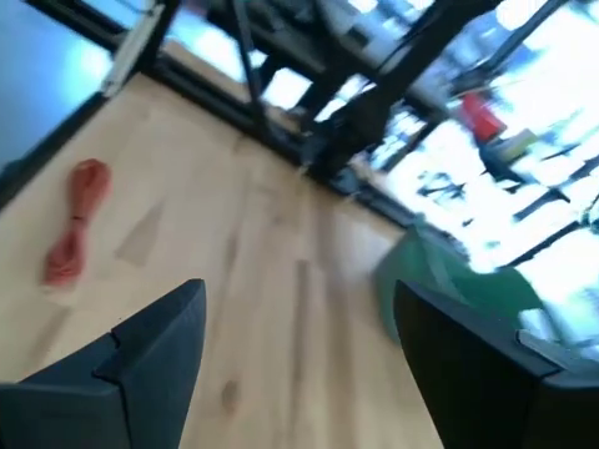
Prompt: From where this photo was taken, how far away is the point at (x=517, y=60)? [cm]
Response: Depth: 344.9 centimetres.

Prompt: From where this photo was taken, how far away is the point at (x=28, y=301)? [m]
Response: The camera is 0.308 metres from the point at (x=28, y=301).

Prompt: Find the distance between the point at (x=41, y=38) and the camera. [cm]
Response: Its depth is about 53.3 centimetres.

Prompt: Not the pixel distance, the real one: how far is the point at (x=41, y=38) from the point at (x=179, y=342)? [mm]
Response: That's roughly 634 millimetres.

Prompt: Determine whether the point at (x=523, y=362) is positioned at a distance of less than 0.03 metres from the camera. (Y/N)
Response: N

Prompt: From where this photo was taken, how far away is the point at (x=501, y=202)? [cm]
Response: Close to 393.4 centimetres.

